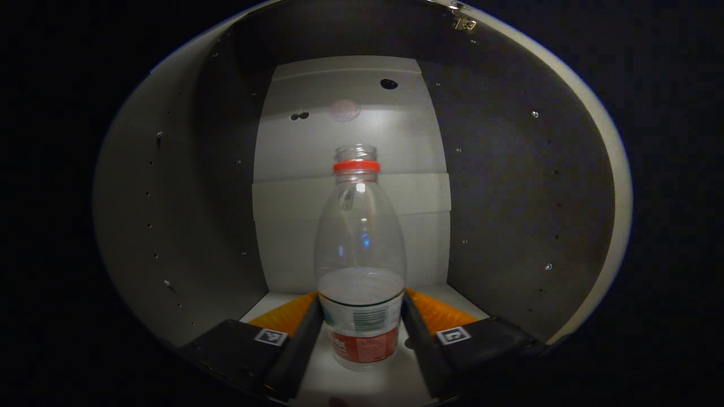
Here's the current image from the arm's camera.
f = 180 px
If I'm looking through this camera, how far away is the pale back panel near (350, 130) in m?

0.302

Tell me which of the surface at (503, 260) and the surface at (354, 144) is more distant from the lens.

surface at (354, 144)

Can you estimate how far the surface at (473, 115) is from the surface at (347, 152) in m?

0.213

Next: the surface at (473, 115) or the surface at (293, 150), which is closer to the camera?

surface at (473, 115)

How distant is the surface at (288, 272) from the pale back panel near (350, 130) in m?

0.317

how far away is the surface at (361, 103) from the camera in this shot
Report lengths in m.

0.303

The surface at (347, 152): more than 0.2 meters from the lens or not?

no

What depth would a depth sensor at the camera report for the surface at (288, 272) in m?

0.296

